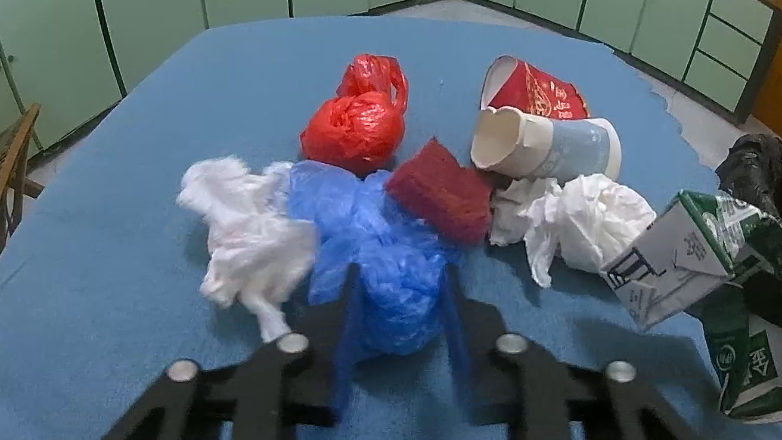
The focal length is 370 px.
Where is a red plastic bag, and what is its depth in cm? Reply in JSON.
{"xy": [356, 130], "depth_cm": 19.8}
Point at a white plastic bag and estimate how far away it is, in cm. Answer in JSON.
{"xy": [251, 226], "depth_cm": 14.4}
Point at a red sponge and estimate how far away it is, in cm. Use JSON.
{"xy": [442, 196], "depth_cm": 13.4}
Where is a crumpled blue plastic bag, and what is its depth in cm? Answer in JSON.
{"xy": [394, 309], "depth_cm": 11.2}
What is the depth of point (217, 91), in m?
0.296
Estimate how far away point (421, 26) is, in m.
0.416
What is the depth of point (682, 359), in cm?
13.0
